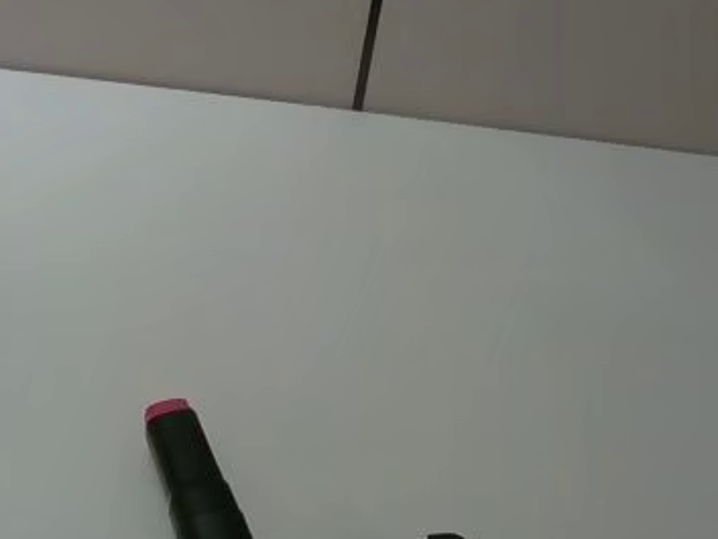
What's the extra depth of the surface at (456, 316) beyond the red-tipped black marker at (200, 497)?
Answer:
9.4 cm
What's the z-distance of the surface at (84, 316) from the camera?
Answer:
25.0 cm
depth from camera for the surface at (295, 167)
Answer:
32.4 cm
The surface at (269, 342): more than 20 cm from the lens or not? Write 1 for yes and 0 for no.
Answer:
1
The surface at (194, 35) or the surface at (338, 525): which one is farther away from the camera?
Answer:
The surface at (194, 35)
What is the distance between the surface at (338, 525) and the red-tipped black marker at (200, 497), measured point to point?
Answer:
4.4 cm
